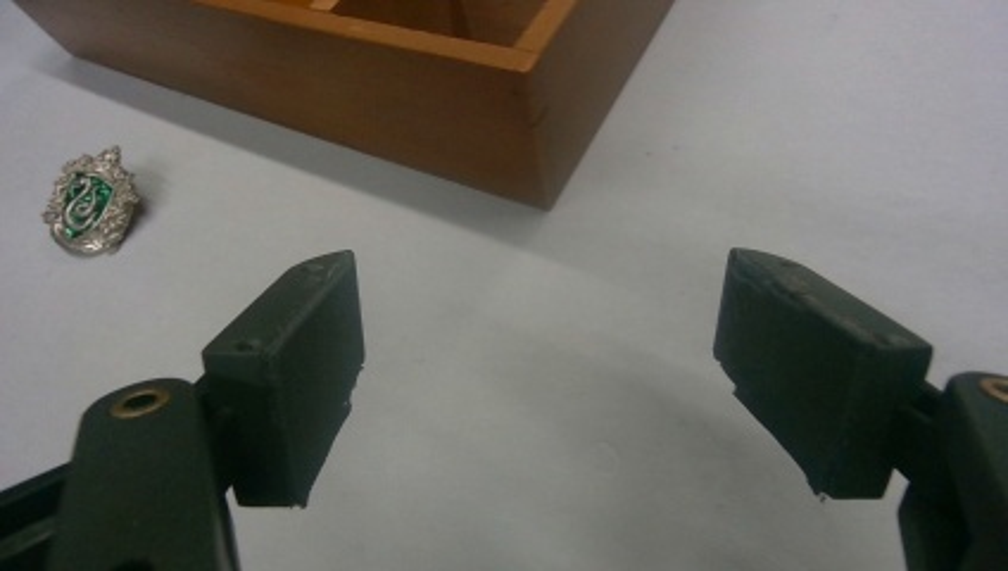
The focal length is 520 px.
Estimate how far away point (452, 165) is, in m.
0.157
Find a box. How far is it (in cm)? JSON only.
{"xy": [464, 89], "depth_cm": 12.4}
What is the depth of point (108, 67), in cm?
23.6
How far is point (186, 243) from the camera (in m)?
0.175
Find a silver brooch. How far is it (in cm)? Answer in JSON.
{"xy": [96, 198], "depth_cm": 17.9}
